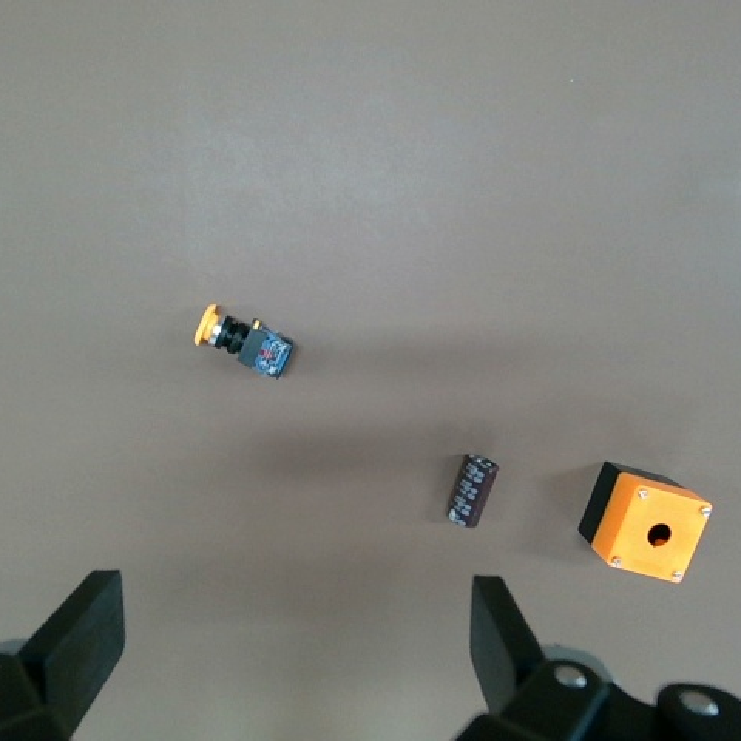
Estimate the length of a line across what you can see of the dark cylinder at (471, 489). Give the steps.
True span ~ 6.4 cm
Opposite edges: (460, 523), (482, 457)
Span in pixels = sqrt((482 - 460)**2 + (523 - 457)**2) = 70 px
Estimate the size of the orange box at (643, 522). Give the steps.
True span ~ 8.7 cm
Opposite edges: (625, 569), (661, 477)
Span in pixels = sqrt((661 - 625)**2 + (569 - 477)**2) = 99 px
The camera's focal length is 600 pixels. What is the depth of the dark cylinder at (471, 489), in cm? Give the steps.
Distance from the camera = focal length * true span / span in pixels = 600 * 6.4 / 70 = 54.9 cm
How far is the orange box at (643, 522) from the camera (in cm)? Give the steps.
Distance from the camera = focal length * true span / span in pixels = 600 * 8.7 / 99 = 52.7 cm
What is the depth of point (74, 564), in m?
0.570
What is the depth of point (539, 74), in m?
0.496
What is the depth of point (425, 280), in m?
0.526
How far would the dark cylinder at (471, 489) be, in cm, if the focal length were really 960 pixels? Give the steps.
Distance from the camera = focal length * true span / span in pixels = 960 * 6.4 / 70 = 87.8 cm
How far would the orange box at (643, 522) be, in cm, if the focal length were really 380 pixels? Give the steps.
Distance from the camera = focal length * true span / span in pixels = 380 * 8.7 / 99 = 33.4 cm
